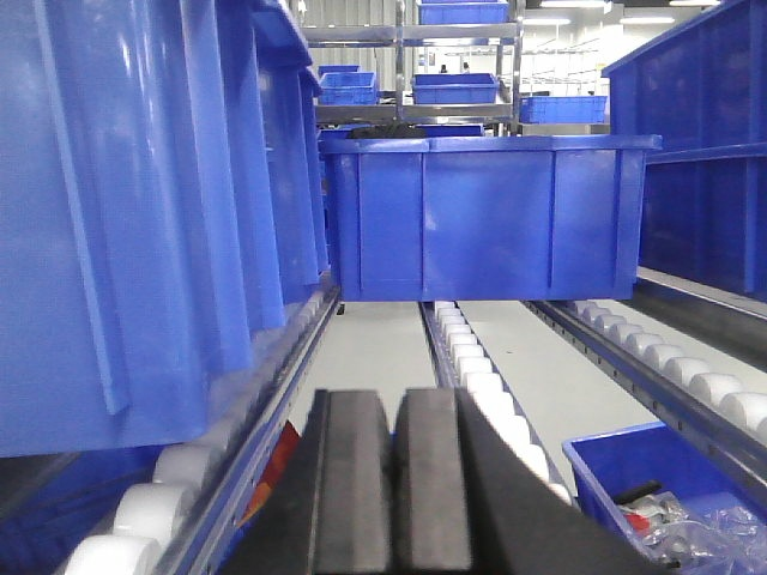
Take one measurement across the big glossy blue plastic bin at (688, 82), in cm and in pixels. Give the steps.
Actual size ≈ 15.1 cm
Endpoints: (683, 23), (695, 148)
Size in pixels = √((695 − 683)² + (148 − 23)²) = 126 px
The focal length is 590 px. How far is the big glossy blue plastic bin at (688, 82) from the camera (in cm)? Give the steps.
Depth = focal length × actual size / size in pixels = 590 × 15.1 / 126 = 70.7 cm
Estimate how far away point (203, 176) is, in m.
0.240
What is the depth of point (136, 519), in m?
0.240
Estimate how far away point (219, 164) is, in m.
0.254
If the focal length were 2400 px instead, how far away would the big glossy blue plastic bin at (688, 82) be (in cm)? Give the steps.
Depth = focal length × actual size / size in pixels = 2400 × 15.1 / 126 = 287.6 cm
